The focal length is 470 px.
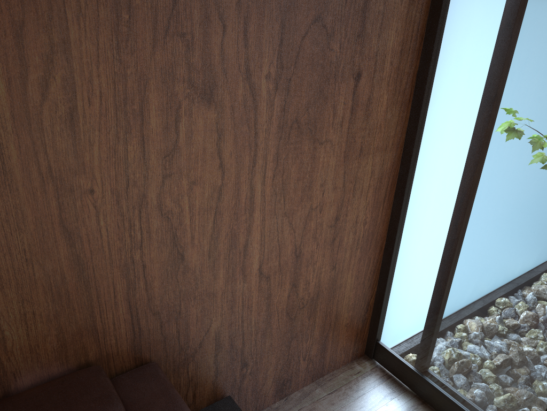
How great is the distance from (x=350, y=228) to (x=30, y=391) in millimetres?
1096

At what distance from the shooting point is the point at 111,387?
117cm

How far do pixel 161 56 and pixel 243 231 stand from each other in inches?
22.1

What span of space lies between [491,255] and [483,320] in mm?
245

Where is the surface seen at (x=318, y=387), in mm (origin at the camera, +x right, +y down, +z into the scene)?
(151, 736, 1946)

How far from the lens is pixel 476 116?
1.49m

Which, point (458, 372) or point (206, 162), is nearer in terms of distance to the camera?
point (206, 162)

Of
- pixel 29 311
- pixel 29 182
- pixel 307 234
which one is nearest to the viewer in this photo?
pixel 29 182

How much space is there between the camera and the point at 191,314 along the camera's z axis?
1411 millimetres

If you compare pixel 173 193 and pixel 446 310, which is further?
pixel 446 310

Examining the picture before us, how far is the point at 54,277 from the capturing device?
1105mm

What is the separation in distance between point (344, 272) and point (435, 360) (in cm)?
50

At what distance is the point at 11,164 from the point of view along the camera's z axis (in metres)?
0.96

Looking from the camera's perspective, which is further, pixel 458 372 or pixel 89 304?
pixel 458 372

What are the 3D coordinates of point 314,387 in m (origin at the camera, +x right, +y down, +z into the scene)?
(0.14, 0.73, 1.95)

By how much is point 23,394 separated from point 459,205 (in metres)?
1.38

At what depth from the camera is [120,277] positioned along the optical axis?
1213 mm

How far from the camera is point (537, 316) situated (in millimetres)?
1466

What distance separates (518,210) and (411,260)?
0.48 meters

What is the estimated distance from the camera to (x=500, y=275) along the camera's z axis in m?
1.54

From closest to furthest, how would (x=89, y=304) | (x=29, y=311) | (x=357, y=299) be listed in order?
(x=29, y=311)
(x=89, y=304)
(x=357, y=299)

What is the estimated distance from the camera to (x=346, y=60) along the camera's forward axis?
54.9 inches

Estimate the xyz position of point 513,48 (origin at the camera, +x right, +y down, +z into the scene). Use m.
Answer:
(0.66, -0.46, 1.36)
